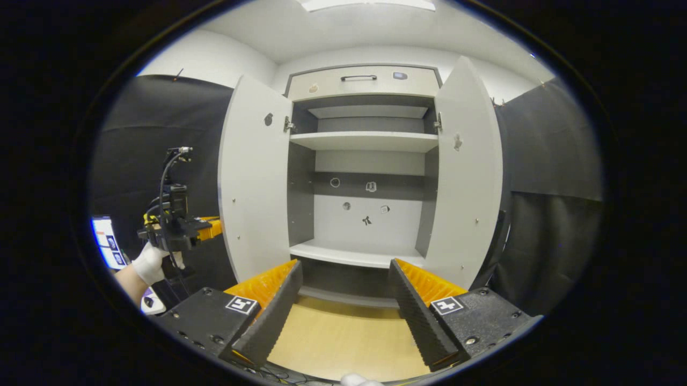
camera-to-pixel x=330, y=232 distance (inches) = 29.5
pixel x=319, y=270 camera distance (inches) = 22.5
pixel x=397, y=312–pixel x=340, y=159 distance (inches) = 29.8
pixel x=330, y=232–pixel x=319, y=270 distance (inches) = 8.7
